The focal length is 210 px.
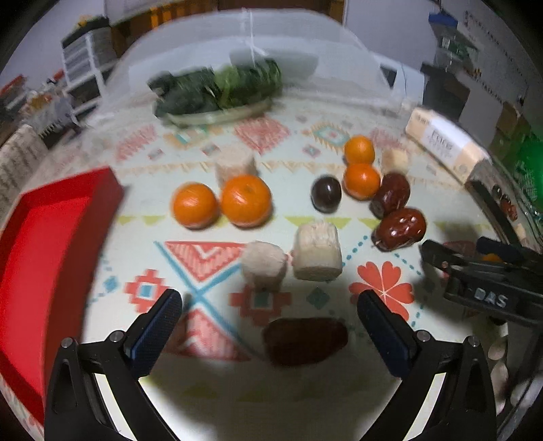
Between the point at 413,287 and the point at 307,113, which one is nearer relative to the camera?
the point at 413,287

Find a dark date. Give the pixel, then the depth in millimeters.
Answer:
(304, 341), 90 millimeters

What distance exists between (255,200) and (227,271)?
0.163 feet

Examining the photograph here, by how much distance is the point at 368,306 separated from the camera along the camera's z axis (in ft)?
0.30

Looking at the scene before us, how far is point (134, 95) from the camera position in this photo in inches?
12.20

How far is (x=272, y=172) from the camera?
0.19m

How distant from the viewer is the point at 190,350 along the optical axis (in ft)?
0.33

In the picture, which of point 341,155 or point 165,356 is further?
point 341,155

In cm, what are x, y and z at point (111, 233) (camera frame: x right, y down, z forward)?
(-13.9, 0.3, 14.5)

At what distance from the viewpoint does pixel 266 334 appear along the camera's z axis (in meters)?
0.10

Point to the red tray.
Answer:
(51, 238)

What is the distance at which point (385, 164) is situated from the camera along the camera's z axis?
0.19 meters

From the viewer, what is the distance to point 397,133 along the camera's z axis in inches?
10.99

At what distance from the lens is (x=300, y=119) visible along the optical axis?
0.27 m

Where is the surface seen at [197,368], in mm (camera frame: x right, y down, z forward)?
(-41, 79, 94)

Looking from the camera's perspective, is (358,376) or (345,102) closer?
(358,376)

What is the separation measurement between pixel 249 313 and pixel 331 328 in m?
0.05

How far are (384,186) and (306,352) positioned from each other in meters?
0.14

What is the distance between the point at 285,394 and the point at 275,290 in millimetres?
65
